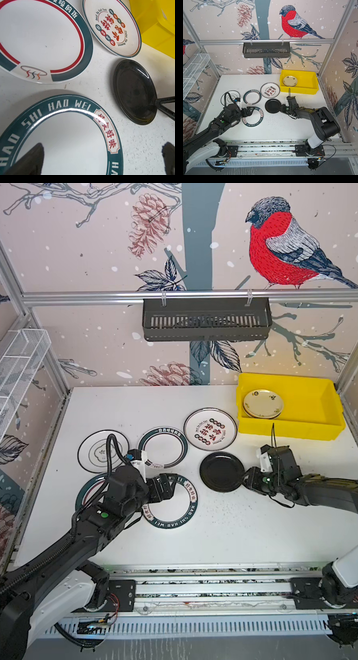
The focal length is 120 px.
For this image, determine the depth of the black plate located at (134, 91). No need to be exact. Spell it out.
three hundred seven millimetres
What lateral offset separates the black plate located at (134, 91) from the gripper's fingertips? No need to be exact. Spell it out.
right by eighty-four millimetres
